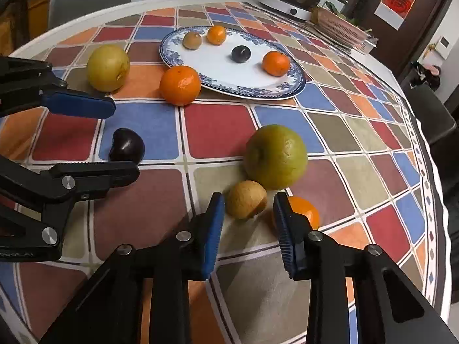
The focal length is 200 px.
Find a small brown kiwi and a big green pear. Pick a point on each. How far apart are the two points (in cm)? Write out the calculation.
Small brown kiwi: pixel (246, 199), depth ≈ 12.5 cm
Big green pear: pixel (275, 156), depth ≈ 13.3 cm
Gap across the image ≈ 3.3 cm
Depth gap = 13.3 - 12.5 = 0.8 cm
Total distance = √(gap across the image² + depth gap²) = √(3.3² + 0.8²) = 3.4 cm
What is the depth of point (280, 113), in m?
0.232
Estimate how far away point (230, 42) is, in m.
0.316
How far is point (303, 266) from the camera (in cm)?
6.6
